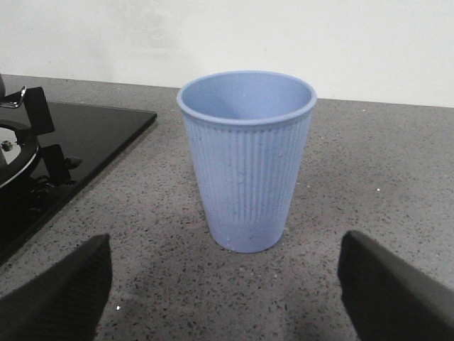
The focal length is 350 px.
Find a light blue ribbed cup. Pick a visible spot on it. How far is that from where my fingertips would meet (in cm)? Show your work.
Where the fingertips would meet: pixel (231, 257), depth ≈ 11.7 cm
Light blue ribbed cup: pixel (243, 154), depth ≈ 17.6 cm
Forward = object depth − fingertip depth = 17.6 − 11.7 = 5.9 cm
Right of the fingertips ≈ 0.6 cm
Down from the fingertips ≈ -3.6 cm
Straight-line distance = √(forward² + right² + down²) = √(5.9² + 0.6² + (-3.6)²) = 6.9 cm
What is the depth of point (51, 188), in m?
0.30
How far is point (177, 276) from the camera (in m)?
0.23
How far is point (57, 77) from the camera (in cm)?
57.4
